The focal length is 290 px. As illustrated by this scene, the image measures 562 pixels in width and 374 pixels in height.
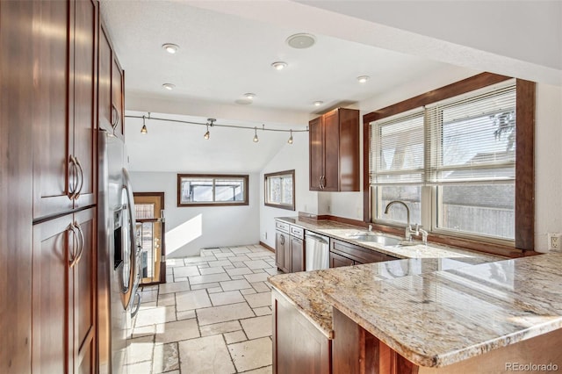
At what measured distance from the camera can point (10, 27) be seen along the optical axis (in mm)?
633

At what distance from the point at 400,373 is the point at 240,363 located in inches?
77.6

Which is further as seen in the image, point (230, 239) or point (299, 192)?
point (230, 239)

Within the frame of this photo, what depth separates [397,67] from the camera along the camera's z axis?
8.86 feet

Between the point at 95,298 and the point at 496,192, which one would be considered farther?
the point at 496,192

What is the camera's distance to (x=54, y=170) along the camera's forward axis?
0.88 m

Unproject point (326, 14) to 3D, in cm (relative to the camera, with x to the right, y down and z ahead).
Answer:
(17, -65, 110)

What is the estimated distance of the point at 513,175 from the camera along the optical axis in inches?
88.1

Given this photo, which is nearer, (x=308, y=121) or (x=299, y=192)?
(x=308, y=121)

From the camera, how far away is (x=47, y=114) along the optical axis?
2.76 feet

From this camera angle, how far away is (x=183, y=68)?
2.67 meters

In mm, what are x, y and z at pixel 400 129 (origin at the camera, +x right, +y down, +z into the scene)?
(1347, -646, 3311)

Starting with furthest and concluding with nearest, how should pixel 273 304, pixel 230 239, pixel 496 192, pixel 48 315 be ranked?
pixel 230 239 → pixel 496 192 → pixel 273 304 → pixel 48 315

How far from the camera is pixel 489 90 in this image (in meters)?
2.39

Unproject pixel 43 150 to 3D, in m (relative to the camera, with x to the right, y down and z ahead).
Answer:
(-0.65, -0.10, 0.80)

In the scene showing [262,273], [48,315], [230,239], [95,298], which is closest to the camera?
[48,315]

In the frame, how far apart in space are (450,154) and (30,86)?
117 inches

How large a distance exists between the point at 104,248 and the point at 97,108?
665mm

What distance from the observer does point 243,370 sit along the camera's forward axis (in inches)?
94.3

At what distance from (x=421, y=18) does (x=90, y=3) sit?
1.51 metres

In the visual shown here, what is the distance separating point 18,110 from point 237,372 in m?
2.39

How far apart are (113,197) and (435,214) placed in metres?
2.78

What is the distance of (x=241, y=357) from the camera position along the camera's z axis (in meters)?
2.56
